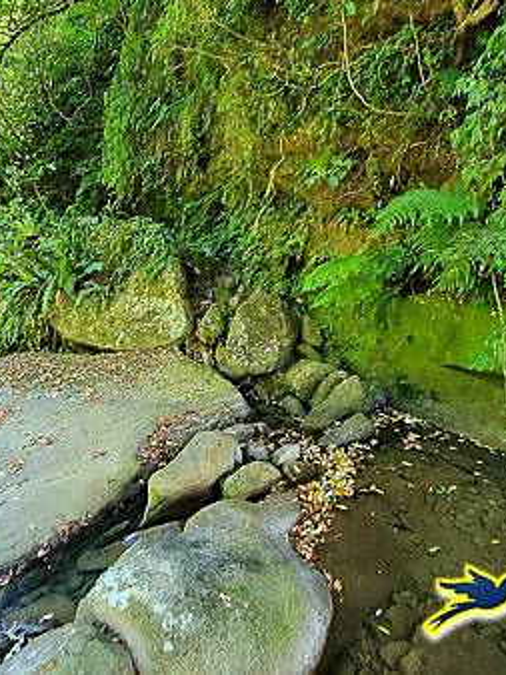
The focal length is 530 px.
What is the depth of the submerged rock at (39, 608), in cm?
257.8
